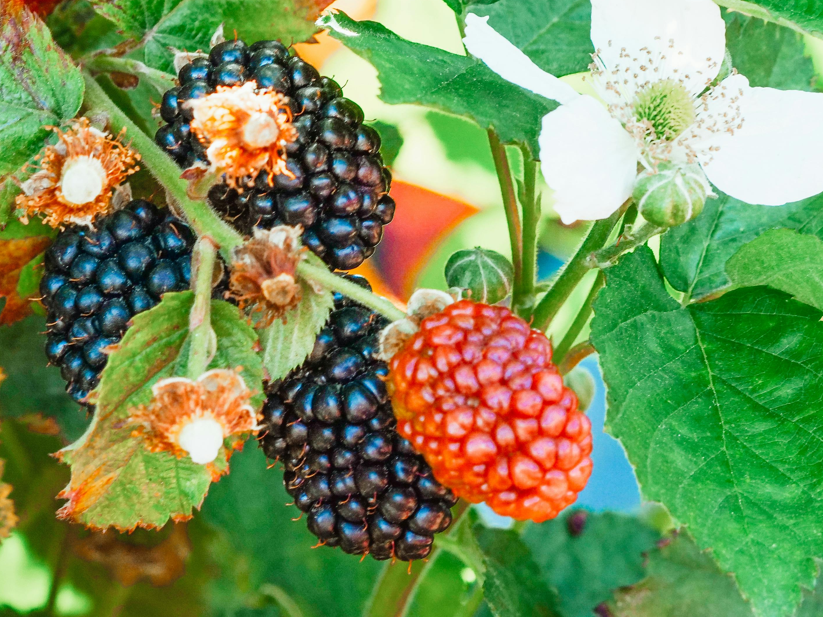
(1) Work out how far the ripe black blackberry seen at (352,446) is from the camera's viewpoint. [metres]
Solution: About 0.143m
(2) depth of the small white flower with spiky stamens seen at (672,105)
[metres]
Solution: About 0.157m
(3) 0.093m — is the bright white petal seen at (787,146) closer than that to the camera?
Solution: No
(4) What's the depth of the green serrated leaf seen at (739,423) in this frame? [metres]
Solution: About 0.153m
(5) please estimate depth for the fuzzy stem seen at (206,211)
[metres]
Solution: About 0.145m
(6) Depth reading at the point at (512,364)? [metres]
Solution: About 0.135m
